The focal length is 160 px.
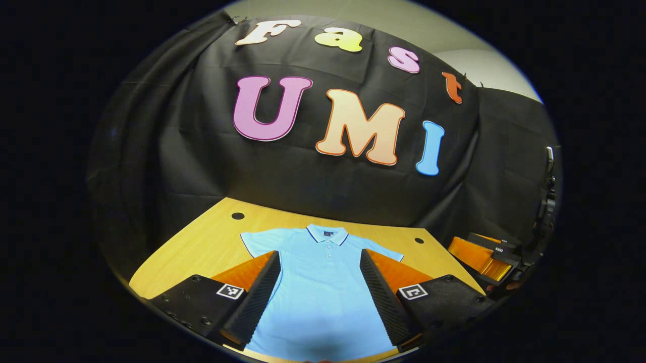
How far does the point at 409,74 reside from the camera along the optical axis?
19.21 inches

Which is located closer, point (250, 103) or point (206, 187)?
point (250, 103)

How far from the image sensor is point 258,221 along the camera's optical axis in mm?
571

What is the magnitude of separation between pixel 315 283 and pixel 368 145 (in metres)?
0.57

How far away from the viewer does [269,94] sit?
51.6cm

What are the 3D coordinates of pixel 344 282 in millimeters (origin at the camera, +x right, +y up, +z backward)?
(60, -300, -361)

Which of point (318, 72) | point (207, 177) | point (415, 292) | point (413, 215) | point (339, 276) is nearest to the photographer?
point (415, 292)

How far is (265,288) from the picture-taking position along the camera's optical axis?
0.09m

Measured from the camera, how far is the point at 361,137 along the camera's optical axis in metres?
0.58

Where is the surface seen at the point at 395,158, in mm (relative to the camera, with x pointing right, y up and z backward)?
(303, 128, -613)

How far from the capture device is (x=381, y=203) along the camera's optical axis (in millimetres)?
678

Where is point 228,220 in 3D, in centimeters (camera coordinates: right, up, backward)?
(-35.6, -15.0, -52.2)

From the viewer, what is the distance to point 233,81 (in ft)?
1.55

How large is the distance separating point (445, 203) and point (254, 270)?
0.92m

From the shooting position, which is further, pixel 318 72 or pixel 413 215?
pixel 413 215

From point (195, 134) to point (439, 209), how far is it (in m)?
1.29

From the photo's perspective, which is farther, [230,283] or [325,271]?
[325,271]

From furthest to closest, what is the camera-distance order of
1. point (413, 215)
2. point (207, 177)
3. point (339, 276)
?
point (413, 215)
point (207, 177)
point (339, 276)

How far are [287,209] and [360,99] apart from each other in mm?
608

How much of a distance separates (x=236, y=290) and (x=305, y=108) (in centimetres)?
62.6

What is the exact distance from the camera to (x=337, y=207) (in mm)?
685

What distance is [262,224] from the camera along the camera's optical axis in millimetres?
561

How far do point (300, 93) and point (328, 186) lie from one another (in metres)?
0.44
